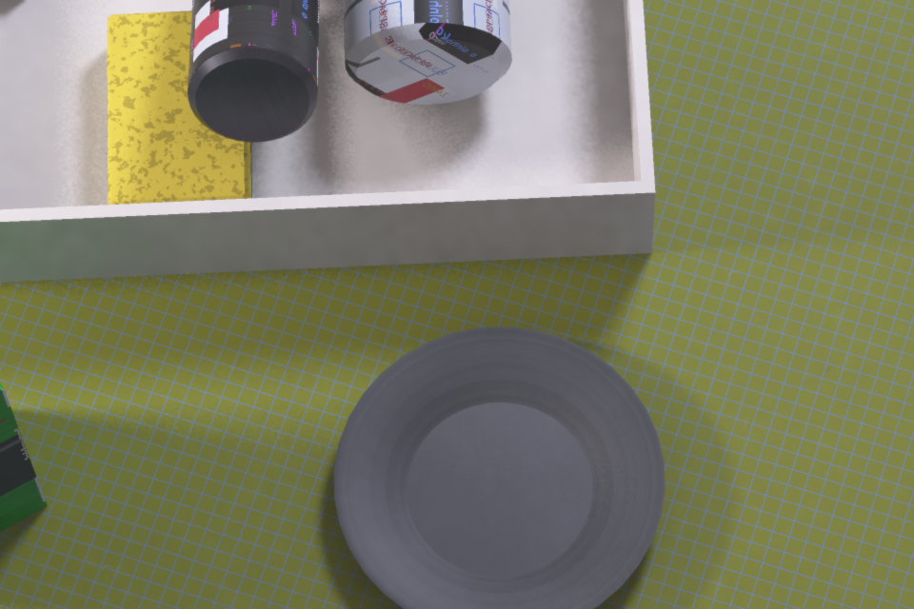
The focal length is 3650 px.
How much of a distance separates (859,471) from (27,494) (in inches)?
16.72

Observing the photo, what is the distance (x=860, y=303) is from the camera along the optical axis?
1911mm

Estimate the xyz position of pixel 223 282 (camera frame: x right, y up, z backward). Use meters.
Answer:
(-0.123, 0.012, -1.925)

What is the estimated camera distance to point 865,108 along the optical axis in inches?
77.00

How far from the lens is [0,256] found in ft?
6.228

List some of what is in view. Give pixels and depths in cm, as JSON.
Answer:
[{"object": "plate", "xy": [499, 475], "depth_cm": 187.3}]

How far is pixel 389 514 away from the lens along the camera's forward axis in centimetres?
186.1

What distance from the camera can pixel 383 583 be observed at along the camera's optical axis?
183.7 centimetres

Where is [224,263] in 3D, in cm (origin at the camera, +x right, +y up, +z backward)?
(-12.2, 2.2, -191.7)

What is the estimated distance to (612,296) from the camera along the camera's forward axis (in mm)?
1916

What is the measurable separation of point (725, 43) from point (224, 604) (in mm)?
412

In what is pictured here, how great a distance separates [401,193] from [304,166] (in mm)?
104

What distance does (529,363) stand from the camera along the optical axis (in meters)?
1.888

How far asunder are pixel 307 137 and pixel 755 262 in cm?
24.9

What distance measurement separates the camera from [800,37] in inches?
77.70
